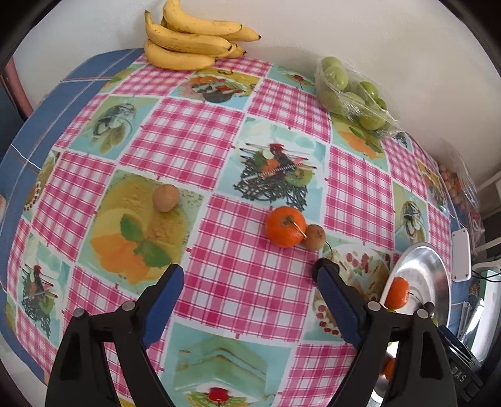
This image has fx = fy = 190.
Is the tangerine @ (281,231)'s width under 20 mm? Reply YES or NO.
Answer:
NO
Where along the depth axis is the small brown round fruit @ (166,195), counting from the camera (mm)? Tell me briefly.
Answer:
162 mm, roughly.
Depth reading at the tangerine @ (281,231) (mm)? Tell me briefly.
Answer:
Estimated at 161 mm.
